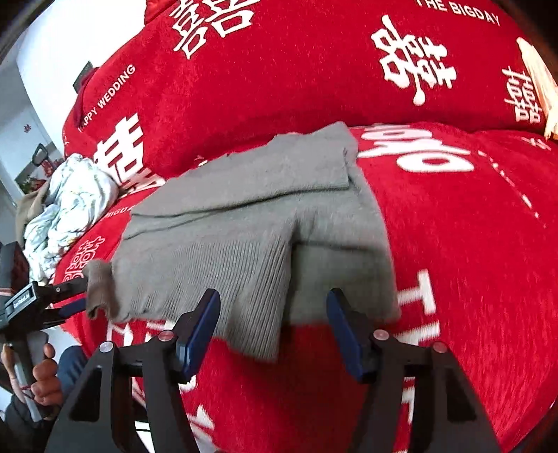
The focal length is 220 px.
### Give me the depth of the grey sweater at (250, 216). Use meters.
Around 0.228 m.

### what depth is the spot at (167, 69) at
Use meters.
Depth: 0.415 m.

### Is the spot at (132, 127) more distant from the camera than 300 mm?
Yes.

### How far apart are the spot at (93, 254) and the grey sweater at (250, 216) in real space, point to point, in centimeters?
48.7 cm

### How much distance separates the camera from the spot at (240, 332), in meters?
The spot at (240, 332) sits about 0.135 m away.

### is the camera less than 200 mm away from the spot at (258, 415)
Yes.

